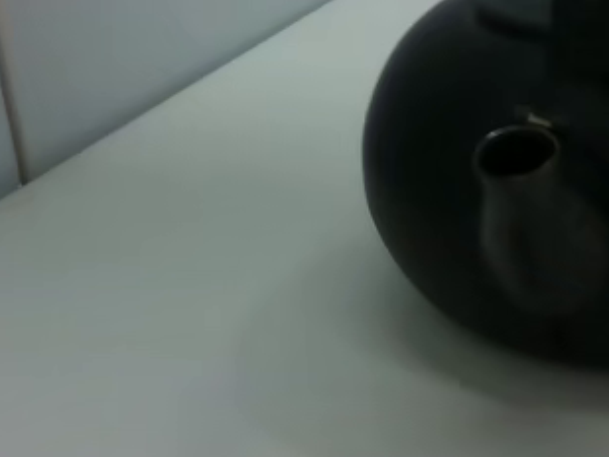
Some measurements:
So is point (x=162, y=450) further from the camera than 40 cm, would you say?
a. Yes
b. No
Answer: b. No
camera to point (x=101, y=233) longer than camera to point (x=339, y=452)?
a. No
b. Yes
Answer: b. Yes
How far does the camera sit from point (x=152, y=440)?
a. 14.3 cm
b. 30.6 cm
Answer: b. 30.6 cm
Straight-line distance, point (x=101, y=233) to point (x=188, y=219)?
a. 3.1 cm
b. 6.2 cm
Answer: a. 3.1 cm
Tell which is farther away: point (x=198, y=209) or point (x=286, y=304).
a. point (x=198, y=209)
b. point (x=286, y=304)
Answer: a. point (x=198, y=209)
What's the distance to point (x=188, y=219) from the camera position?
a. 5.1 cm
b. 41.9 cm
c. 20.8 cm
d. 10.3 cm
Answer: b. 41.9 cm
